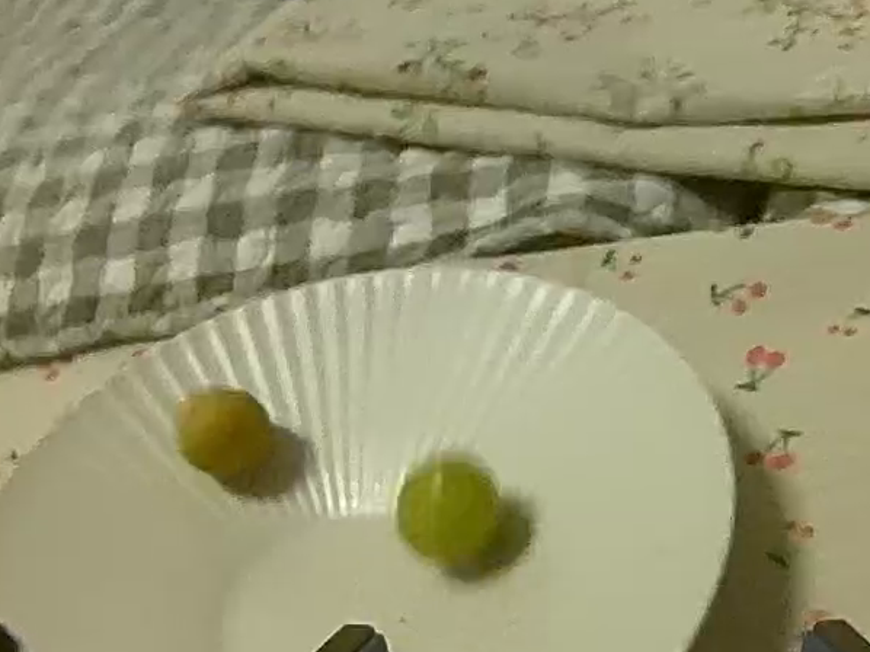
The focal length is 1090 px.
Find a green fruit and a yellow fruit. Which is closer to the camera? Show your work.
Green fruit: at (453, 511), depth ≈ 27.2 cm
Yellow fruit: at (227, 432), depth ≈ 30.6 cm
Compare the depths: 27.2 < 30.6
Closer: green fruit
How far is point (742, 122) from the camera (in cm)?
39.2
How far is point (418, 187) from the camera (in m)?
0.40
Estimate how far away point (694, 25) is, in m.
0.44
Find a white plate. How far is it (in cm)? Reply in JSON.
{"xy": [138, 584], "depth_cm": 28.5}
